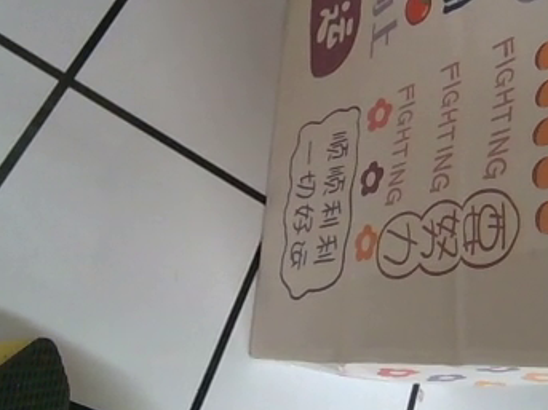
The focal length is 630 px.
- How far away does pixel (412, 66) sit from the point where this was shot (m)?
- Relative to the camera, pixel (412, 66) sits at a depth of 0.21 m.
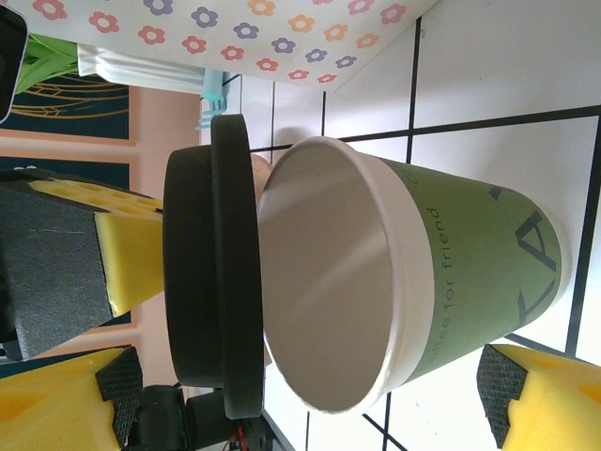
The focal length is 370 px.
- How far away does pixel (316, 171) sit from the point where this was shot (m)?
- Relative to the camera, pixel (316, 171) sits at a depth of 0.13 m.
